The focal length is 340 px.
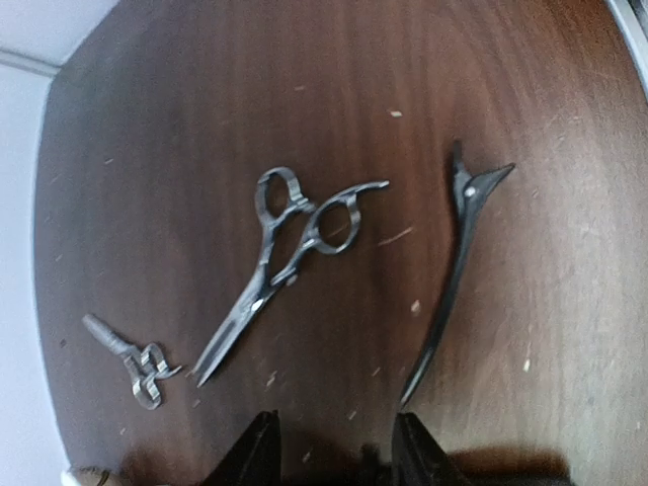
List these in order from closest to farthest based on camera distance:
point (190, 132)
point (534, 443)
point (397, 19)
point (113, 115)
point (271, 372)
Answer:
point (534, 443) → point (397, 19) → point (271, 372) → point (190, 132) → point (113, 115)

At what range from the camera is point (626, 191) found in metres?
0.101

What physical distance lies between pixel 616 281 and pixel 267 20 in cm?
23.4

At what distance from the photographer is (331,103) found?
6.29 inches

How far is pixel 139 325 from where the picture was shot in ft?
0.771

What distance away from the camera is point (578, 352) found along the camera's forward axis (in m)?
0.110

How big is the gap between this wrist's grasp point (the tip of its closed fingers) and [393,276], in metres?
0.073

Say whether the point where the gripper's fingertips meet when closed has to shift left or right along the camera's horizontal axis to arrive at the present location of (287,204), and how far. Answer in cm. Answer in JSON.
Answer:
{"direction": "left", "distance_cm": 2.4}

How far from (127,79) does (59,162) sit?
187mm

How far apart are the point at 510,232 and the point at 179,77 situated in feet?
0.793

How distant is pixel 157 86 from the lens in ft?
0.753

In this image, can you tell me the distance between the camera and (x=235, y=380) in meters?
0.189

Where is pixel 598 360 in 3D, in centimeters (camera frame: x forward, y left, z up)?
(10.6, -10.9, -4.4)

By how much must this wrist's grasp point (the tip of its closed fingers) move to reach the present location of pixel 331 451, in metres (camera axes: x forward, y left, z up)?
(0.068, 0.002, -0.052)

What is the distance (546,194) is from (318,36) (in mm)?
142

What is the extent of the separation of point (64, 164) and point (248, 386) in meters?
0.370

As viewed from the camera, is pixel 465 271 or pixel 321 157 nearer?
pixel 465 271

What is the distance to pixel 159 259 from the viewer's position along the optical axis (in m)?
0.220

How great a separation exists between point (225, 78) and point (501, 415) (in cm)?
24.3

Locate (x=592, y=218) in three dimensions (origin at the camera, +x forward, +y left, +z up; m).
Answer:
(0.108, -0.104, 0.014)

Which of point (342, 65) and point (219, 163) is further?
point (219, 163)

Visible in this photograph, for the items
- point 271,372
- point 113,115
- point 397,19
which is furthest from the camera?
point 113,115

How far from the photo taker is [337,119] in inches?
6.24

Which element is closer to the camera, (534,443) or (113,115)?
(534,443)

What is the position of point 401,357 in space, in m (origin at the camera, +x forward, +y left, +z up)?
(0.145, -0.031, -0.047)

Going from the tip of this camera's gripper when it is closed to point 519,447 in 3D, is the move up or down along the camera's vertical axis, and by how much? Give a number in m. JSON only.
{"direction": "down", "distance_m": 0.033}

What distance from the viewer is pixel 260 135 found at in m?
0.180
